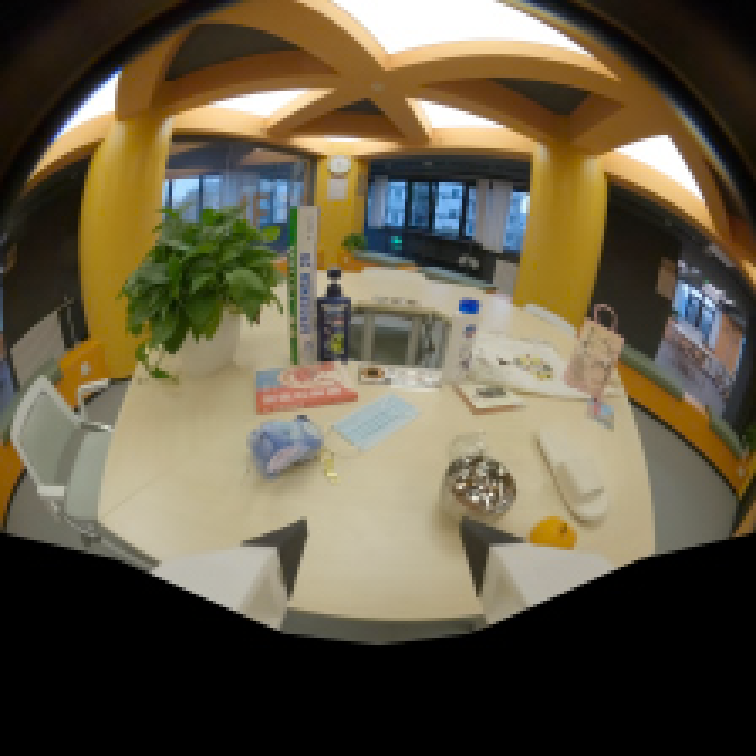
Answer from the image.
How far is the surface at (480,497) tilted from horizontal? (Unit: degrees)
10 deg

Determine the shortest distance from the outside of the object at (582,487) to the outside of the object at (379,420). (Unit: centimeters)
25.3 cm

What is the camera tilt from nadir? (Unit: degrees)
58 deg

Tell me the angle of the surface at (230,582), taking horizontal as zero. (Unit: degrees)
36 deg

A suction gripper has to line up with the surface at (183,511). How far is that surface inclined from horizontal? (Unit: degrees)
0 deg

